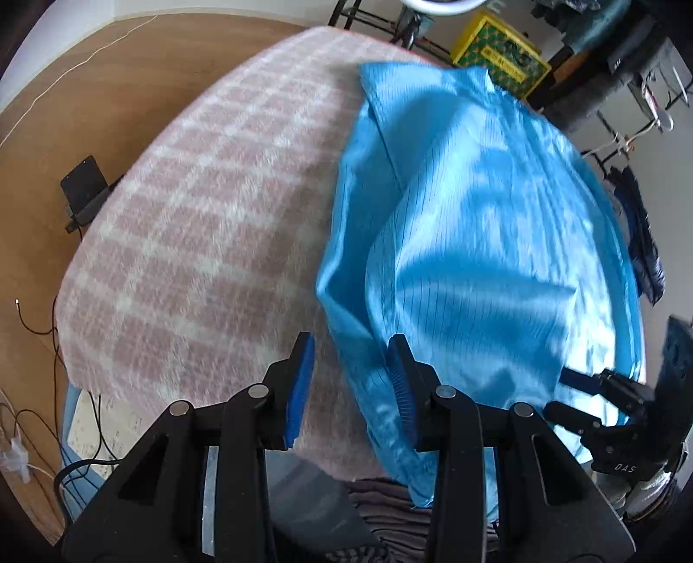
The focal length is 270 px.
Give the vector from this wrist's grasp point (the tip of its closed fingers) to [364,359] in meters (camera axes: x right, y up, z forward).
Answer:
(0.009, -0.008, 0.001)

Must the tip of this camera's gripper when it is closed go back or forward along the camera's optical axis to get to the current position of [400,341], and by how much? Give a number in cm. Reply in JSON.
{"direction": "back", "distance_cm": 2.4}

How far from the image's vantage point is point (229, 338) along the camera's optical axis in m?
0.13

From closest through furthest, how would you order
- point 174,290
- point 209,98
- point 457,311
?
1. point 174,290
2. point 457,311
3. point 209,98

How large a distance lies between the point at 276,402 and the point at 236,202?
0.443 feet

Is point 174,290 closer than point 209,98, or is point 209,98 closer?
point 174,290

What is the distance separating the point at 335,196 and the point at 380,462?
0.17 m

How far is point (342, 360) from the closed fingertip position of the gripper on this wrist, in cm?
1.0

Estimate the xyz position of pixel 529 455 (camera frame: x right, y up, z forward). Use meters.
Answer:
(0.047, -0.047, 0.045)

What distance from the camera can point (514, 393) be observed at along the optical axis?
15.2cm

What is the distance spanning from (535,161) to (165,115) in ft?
2.78

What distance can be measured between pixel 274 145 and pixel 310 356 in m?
0.16

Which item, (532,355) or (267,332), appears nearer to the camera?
(267,332)

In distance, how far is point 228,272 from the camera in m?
0.14

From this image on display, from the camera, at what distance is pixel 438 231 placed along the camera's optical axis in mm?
181

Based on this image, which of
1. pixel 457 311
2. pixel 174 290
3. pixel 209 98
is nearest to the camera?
pixel 174 290

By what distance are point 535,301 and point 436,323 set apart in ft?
0.29

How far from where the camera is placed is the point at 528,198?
26.4 cm

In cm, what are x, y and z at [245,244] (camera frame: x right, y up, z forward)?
(-6.1, 1.9, 15.2)

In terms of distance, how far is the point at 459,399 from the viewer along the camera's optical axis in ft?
0.23

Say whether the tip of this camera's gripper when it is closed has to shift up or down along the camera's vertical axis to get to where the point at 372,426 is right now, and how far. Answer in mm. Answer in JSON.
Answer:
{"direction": "down", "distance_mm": 42}

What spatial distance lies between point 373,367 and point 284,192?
124 millimetres

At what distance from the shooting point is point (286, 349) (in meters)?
0.14

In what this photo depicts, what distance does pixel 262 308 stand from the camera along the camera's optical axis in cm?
14.1

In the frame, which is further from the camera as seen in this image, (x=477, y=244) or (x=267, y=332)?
(x=477, y=244)

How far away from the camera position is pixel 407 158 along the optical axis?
0.686ft

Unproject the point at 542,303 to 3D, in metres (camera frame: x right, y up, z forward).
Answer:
(0.148, -0.021, 0.165)
